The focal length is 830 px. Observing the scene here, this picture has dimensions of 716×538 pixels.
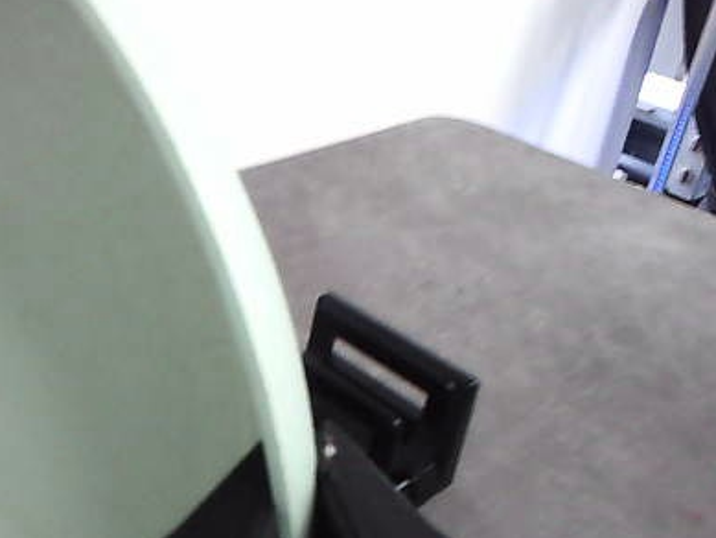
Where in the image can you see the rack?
[392, 395]

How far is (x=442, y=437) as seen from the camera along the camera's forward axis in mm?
486

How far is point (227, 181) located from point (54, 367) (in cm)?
9.1

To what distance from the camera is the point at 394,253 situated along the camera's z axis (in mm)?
759

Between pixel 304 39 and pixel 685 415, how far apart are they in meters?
0.51

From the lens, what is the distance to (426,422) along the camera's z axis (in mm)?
488

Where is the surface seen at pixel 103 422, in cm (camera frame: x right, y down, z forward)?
(-5.0, 3.0, 16.2)

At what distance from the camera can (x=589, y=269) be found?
78.7cm

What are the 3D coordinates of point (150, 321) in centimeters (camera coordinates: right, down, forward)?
(-3.6, 0.9, 14.3)

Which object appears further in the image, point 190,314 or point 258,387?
point 190,314

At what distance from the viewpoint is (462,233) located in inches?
32.00

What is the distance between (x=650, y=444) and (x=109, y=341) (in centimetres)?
49.9

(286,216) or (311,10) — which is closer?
(286,216)

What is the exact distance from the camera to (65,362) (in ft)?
0.54

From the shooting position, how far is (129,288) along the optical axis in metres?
0.14

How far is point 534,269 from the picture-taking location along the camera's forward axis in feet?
2.53

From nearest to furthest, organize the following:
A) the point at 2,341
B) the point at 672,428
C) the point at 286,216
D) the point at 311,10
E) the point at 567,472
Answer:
1. the point at 2,341
2. the point at 567,472
3. the point at 672,428
4. the point at 286,216
5. the point at 311,10

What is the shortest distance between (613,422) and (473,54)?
668 millimetres
